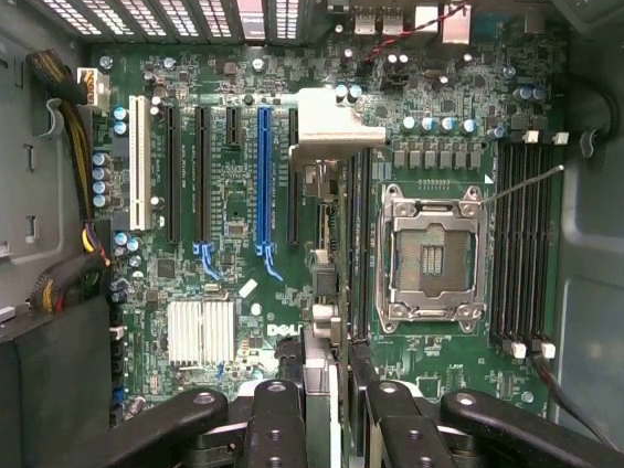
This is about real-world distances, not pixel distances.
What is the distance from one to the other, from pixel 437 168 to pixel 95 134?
0.229 meters

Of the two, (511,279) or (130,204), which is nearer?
(130,204)

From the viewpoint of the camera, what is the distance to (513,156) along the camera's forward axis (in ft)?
0.976

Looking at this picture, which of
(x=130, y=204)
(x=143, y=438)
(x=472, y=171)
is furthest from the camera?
(x=472, y=171)

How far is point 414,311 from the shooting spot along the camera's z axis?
30.0 cm

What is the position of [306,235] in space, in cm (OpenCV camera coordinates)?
(-0.4, 0.1, 29.4)

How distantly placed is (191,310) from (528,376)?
0.241 m

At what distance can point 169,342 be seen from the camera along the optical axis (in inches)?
11.37

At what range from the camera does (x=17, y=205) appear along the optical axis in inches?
8.45

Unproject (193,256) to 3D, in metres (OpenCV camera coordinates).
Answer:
(-0.080, 0.015, 0.291)

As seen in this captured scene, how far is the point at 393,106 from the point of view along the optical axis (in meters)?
0.291

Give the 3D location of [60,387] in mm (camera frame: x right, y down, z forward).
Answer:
(-125, 76, 211)

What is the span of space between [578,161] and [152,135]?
0.930ft

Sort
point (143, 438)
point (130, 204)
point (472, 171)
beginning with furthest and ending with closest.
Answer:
1. point (472, 171)
2. point (130, 204)
3. point (143, 438)

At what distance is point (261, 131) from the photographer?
0.281m

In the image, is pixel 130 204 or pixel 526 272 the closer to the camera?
pixel 130 204

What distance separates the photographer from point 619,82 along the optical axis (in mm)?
258

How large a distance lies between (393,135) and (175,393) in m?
0.231

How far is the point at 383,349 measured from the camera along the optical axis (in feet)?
0.999

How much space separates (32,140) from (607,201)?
336 millimetres

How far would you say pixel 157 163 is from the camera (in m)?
0.284

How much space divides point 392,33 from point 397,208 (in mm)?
111

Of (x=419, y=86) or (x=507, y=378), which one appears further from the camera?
(x=507, y=378)
